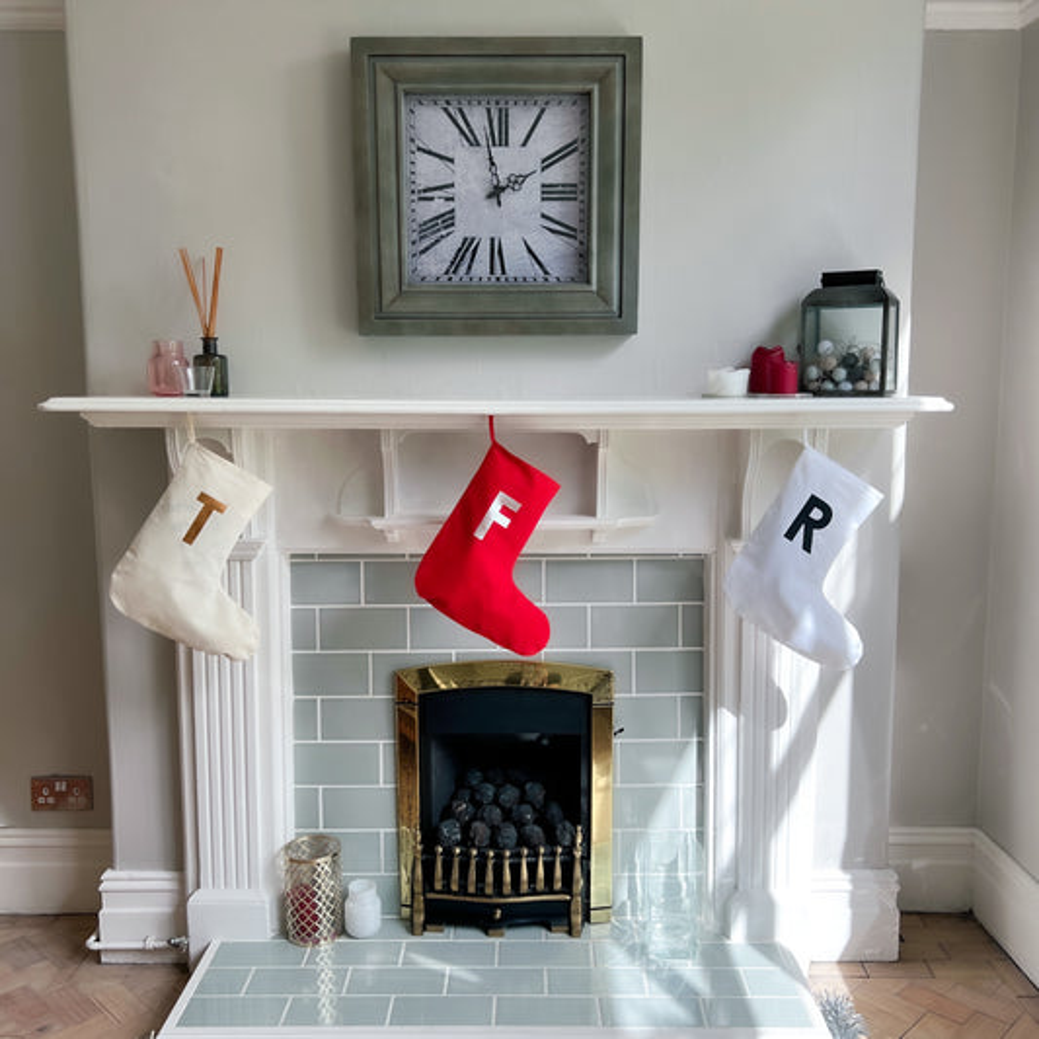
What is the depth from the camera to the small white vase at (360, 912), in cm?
223.0
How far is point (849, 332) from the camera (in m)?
2.020
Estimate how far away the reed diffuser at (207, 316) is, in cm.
202.5
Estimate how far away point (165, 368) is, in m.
1.995
